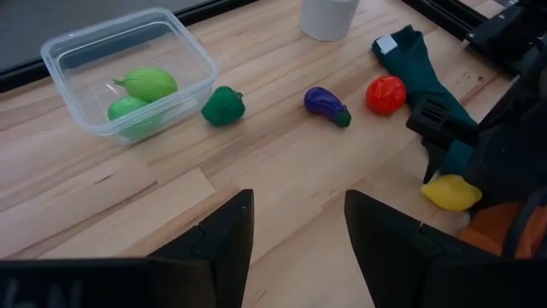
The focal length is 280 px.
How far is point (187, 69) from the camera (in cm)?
43.0
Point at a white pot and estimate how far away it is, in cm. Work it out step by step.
Location: (327, 15)
Endpoints: (300, 20), (351, 20)
Apparent size = 351 - 300 = 51 px
Real size ~ 8.9 cm
Distance = focal length * real size / apparent size = 280 * 8.9 / 51 = 48.9 cm
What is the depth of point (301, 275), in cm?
29.9
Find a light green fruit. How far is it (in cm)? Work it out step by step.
Location: (149, 84)
Endpoints: (127, 92), (170, 74)
Apparent size = sqrt((170 - 127)**2 + (92 - 74)**2) = 47 px
Real size ~ 5.9 cm
Distance = focal length * real size / apparent size = 280 * 5.9 / 47 = 35.1 cm
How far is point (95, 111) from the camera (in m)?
0.378
